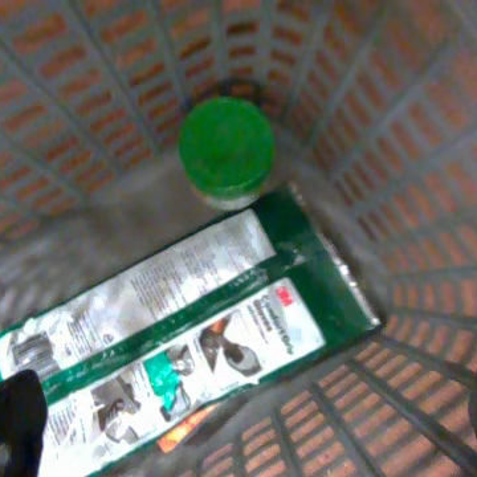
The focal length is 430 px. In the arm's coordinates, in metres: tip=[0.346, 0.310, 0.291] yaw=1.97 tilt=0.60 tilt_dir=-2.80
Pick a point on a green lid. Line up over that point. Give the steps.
Green lid: pixel (225, 146)
Spot straight below the gripper: (248, 324)
Error right in the picture: about -0.018 m
Error up in the picture: about 0.130 m
Picture right, in the arm's axes = (cos(yaw), sin(yaw)) = (cos(1.97), sin(1.97)) = (-0.389, 0.921)
Picture up, in the arm's axes = (-sin(yaw), cos(yaw)) = (-0.921, -0.389)
Move = error right * picture right + error up * picture up = -0.018 * (-0.389, 0.921) + 0.130 * (-0.921, -0.389) = (-0.113, -0.067) m
New position = tip + move = (0.346, 0.310) + (-0.113, -0.067) = (0.233, 0.243) m
Distance to move = sqrt((-0.113)^2 + (-0.067)^2) = 0.131 m
Lined up before moving (within 0.02 m)? 0.131 >= 0.02, so no
